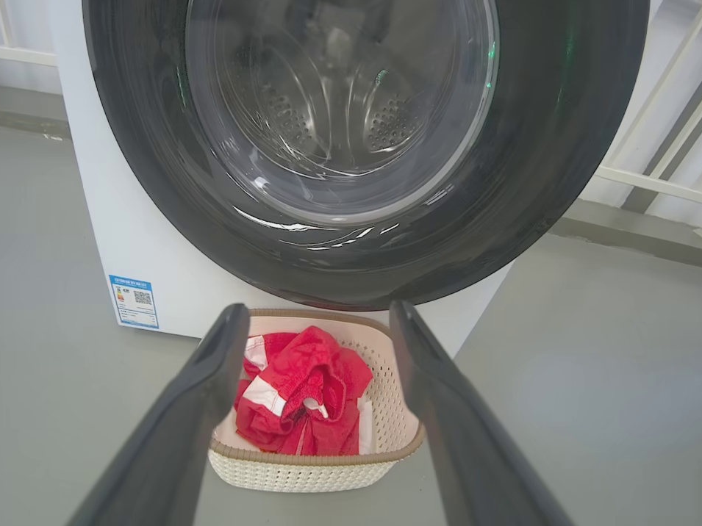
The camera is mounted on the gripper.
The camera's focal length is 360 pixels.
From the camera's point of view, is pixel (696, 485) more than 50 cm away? yes
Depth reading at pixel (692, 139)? about 134.8 cm
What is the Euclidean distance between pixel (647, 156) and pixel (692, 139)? about 14.0 cm
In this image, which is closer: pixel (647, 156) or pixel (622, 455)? pixel (622, 455)
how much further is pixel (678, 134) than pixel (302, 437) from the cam about 85.7 cm
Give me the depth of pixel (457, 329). about 62.7 cm
